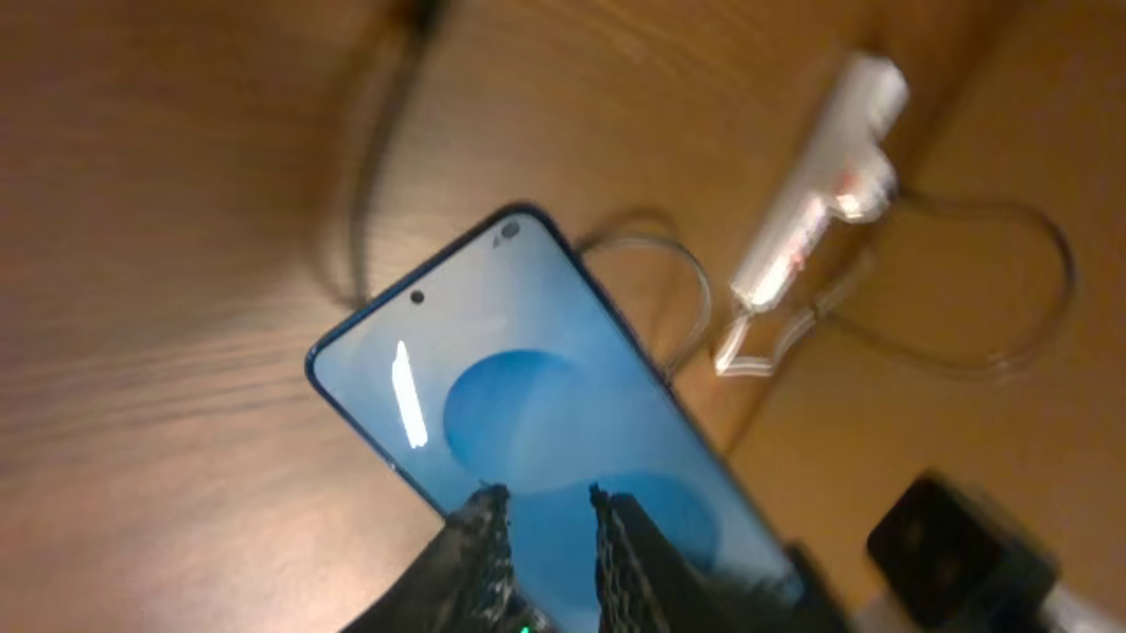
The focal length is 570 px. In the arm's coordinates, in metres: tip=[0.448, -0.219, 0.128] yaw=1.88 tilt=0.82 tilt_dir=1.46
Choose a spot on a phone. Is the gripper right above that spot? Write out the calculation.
Phone: pixel (486, 371)
Where the gripper would land: (233, 196)
Gap right in the image ~ 0.024 m
Gap up in the image ~ -0.024 m
Image right, in the arm's axes = (cos(yaw), sin(yaw)) = (cos(1.88), sin(1.88)) = (-0.304, 0.953)
Image up, in the arm's axes = (-sin(yaw), cos(yaw)) = (-0.953, -0.304)
Move = gap right * image right + gap up * image up = 0.024 * (-0.304, 0.953) + (-0.024) * (-0.953, -0.304) = (0.016, 0.030) m
Goal = tip + move = (0.448, -0.219) + (0.016, 0.030) = (0.464, -0.189) m
Length of the move = sqrt(0.016**2 + 0.030**2) = 0.034 m
Lined up (within 0.02 m)? 0.034 >= 0.02, so no
